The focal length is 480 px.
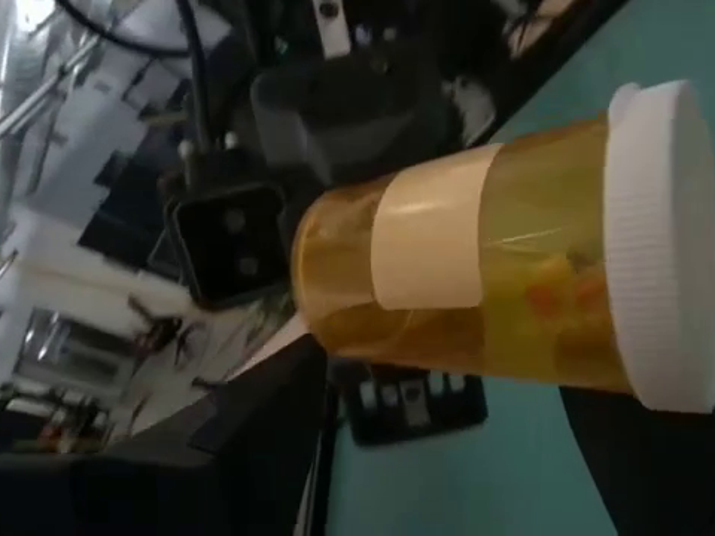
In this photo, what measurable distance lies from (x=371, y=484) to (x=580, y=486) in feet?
0.779

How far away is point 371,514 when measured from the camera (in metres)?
0.451

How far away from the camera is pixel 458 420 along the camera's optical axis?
0.637 ft

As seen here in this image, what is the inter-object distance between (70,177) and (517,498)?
14.534ft

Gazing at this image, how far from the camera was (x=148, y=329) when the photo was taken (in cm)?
416.7

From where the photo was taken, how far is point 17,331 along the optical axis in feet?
12.823

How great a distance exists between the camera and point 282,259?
8.20 inches

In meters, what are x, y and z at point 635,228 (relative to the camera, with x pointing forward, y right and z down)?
(0.059, 0.036, -0.005)

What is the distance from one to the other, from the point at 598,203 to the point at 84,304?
15.009 ft

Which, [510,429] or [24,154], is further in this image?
[24,154]

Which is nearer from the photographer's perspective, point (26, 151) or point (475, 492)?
point (475, 492)

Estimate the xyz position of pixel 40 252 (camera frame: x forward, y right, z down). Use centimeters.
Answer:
(396.3, -245.9, -12.1)

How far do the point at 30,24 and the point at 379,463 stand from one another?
4411 millimetres

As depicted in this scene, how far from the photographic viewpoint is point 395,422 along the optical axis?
20.1cm

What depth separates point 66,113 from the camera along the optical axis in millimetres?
3900

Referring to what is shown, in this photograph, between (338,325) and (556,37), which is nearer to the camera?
(338,325)

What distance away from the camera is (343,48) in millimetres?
166

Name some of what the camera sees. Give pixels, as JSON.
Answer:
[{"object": "bottle", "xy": [514, 283]}]
